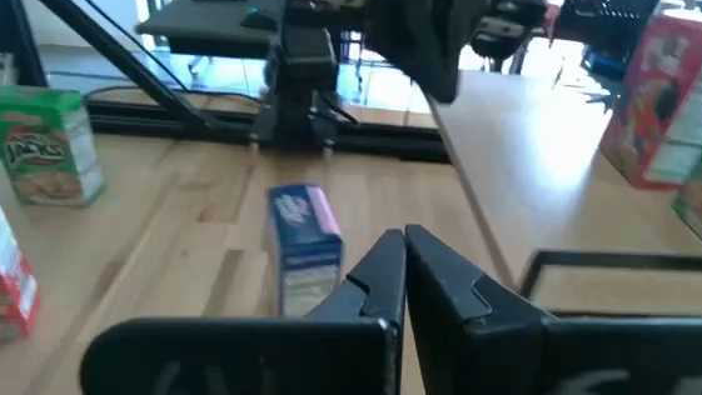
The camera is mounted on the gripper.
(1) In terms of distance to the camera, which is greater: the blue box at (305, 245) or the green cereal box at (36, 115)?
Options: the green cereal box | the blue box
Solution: the green cereal box
